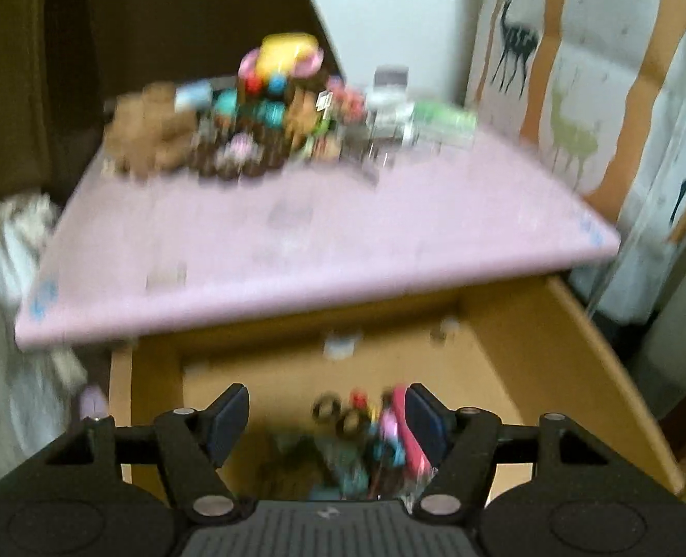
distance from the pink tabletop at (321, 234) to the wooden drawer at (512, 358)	0.25 m
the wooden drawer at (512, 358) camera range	0.37 m
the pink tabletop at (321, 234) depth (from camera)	0.25 m
